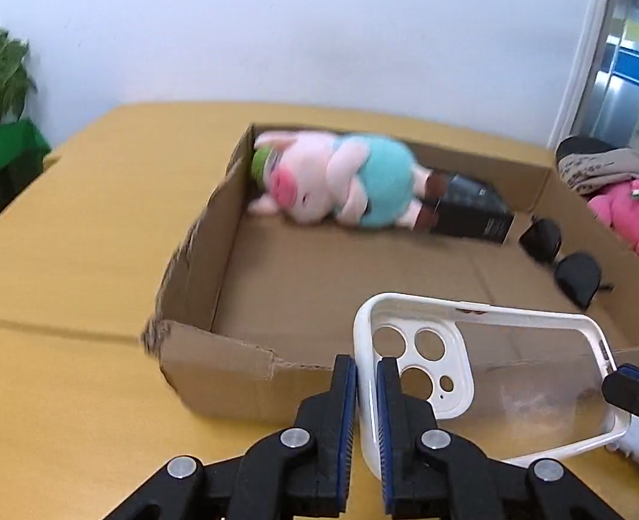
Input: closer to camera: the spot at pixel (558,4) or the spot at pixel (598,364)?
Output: the spot at pixel (598,364)
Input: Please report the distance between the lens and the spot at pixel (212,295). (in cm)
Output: approx. 27.8 centimetres
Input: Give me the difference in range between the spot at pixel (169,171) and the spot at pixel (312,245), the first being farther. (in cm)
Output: approx. 12.5 centimetres
